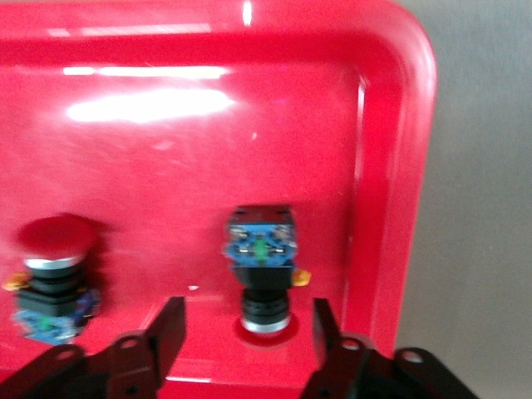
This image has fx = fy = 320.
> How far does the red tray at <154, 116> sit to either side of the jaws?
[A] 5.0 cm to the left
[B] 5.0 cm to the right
[A] 5.0 cm to the left
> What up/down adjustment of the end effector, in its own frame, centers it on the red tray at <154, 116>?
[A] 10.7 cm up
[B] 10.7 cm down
[A] 10.7 cm up
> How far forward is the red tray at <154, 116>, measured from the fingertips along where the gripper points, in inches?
0.6 in.
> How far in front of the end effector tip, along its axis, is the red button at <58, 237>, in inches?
0.8 in.
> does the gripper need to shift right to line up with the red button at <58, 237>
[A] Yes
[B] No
[B] No
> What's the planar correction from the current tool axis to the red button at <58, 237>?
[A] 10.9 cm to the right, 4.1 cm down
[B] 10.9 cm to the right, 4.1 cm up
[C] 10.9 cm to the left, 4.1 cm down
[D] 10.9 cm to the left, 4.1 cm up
[D] 10.9 cm to the left, 4.1 cm up
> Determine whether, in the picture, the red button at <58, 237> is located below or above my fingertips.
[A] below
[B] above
[B] above
